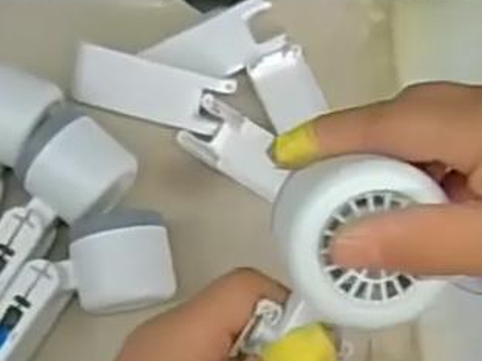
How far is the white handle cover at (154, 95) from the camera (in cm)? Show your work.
Edges: (77, 51), (234, 92)
Physical size ≈ 10.6 cm
Apparent size = √((234 − 77)² + (92 − 51)²) = 162 px
Focal length ≈ 900 px
Depth = focal length × physical size / apparent size = 900 × 10.6 / 162 = 58.9 cm
